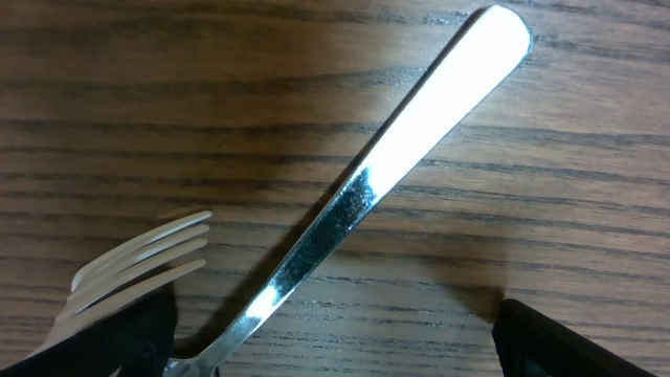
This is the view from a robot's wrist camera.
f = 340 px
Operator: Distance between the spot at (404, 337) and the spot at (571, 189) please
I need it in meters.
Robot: That's roughly 0.062 m.
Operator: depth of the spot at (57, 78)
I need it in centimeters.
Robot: Around 7.6 cm.
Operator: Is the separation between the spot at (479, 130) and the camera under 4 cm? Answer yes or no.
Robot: No.
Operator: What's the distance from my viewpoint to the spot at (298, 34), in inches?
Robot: Roughly 2.9 in.
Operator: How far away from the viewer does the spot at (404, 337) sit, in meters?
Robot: 0.102 m.
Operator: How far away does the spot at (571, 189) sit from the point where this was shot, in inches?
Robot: The camera is 3.4 in from the spot at (571, 189).
